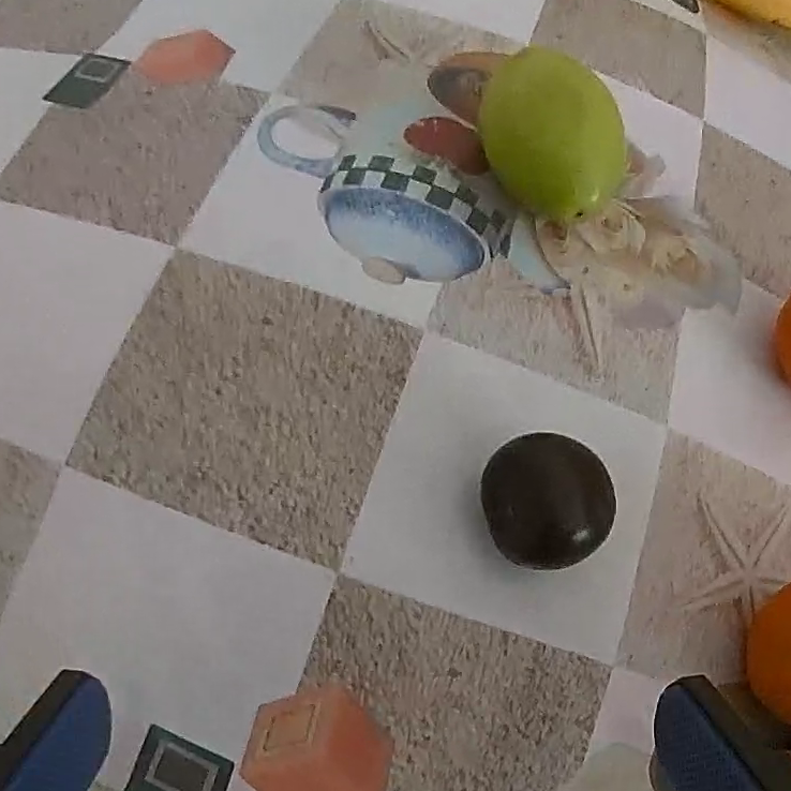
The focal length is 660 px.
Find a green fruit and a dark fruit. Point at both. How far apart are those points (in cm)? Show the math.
Green fruit: pixel (553, 132), depth: about 14.0 cm
Dark fruit: pixel (547, 495), depth: about 12.7 cm
Difference in the image plane: about 8.8 cm
Depth difference = 14.0 - 12.7 = 1.3 cm
Distance = sqrt(difference in the image plane^2 + depth difference^2) = sqrt(8.8^2 + 1.3^2) = 8.9 cm
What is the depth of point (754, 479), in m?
0.16
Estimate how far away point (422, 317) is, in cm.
15.7
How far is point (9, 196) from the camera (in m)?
0.15
